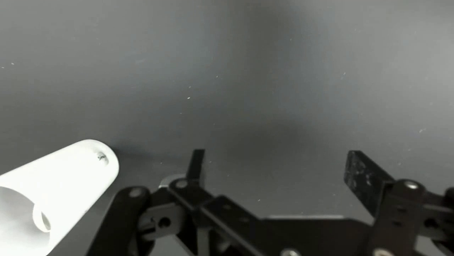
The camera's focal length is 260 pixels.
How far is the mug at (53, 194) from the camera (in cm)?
27.0
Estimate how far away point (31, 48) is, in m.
0.32
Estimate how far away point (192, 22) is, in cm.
28.5
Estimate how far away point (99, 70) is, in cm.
31.4
